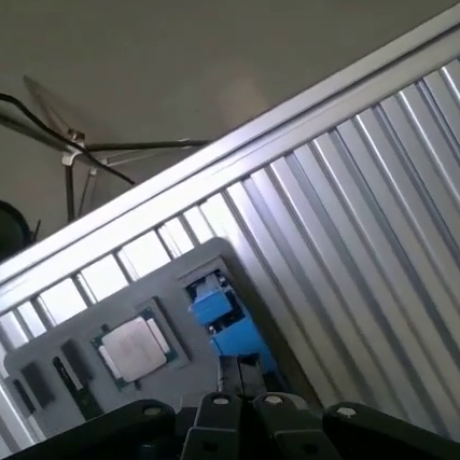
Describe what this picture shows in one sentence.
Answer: A dark gripper is over a grey tray holding a square silver chip and some blue and black parts, on a ridged metal surface.
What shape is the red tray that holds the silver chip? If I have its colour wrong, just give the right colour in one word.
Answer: Grey
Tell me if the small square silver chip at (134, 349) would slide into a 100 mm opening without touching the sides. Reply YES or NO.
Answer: YES
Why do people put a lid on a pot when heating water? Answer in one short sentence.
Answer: A lid keeps the heat in, so the water boils sooner.
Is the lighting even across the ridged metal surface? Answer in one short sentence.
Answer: No, some parts of the metal have bright glare while others are darker.
